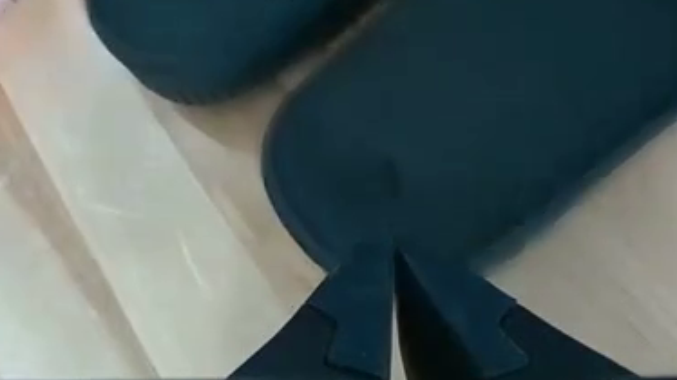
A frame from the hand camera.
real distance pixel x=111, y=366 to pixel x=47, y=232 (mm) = 55
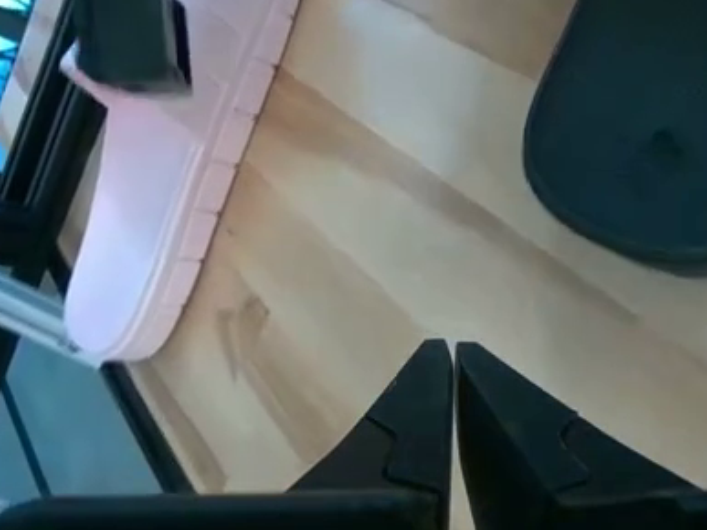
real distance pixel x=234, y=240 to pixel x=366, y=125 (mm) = 91
